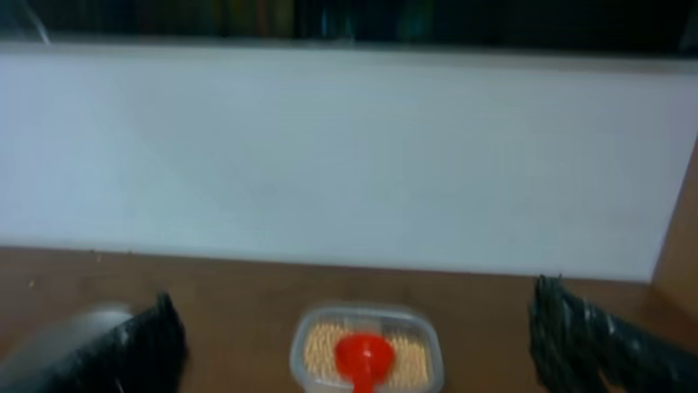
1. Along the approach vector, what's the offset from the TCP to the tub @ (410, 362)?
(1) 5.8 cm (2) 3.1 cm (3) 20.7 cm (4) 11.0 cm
(3) 20.7 cm
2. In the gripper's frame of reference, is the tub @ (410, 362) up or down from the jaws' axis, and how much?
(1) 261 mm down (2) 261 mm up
(1) 261 mm down
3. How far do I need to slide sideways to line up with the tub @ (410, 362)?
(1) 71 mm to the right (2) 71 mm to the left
(1) 71 mm to the right
